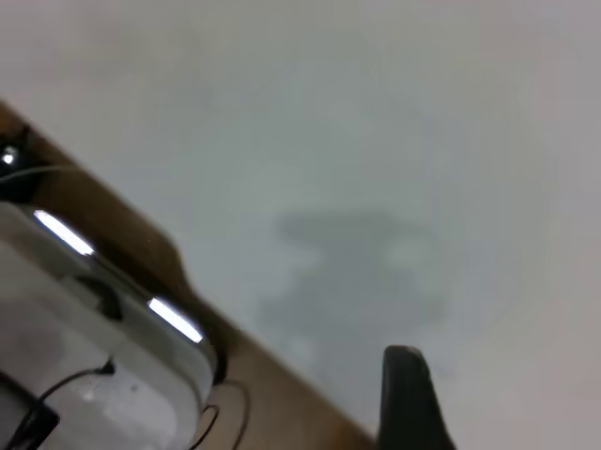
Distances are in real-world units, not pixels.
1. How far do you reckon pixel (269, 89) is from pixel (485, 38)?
189 millimeters
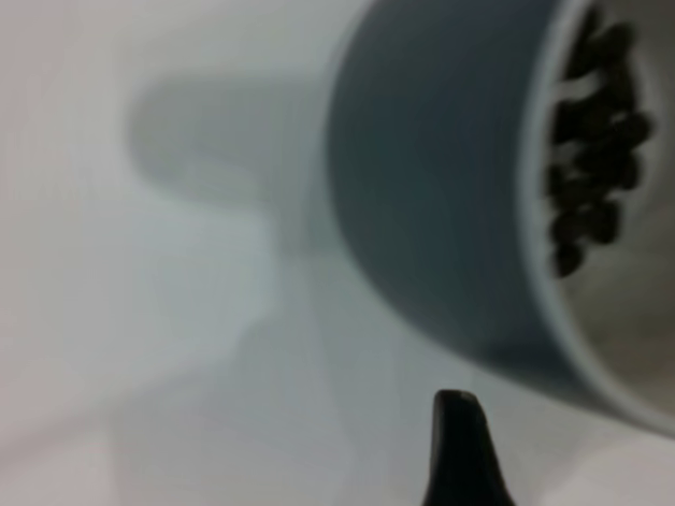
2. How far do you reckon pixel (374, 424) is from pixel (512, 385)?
40 millimeters
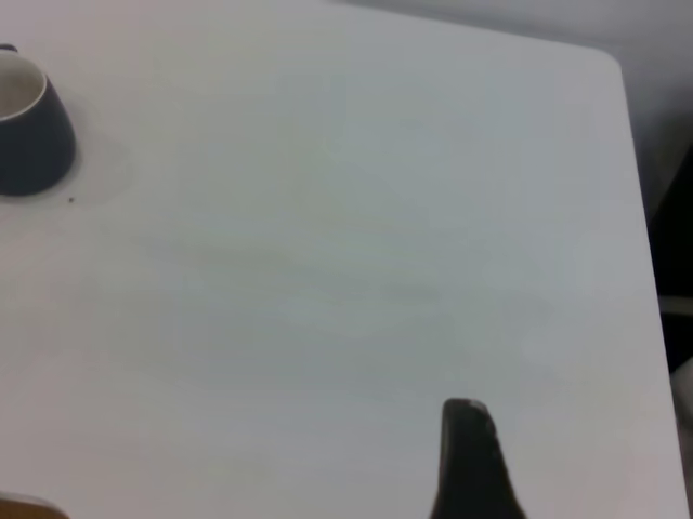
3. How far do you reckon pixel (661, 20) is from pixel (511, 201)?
294 millimeters
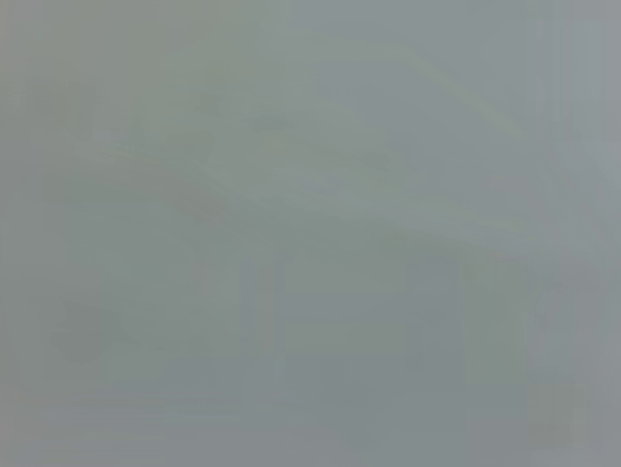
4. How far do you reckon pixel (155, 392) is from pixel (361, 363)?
91 millimeters
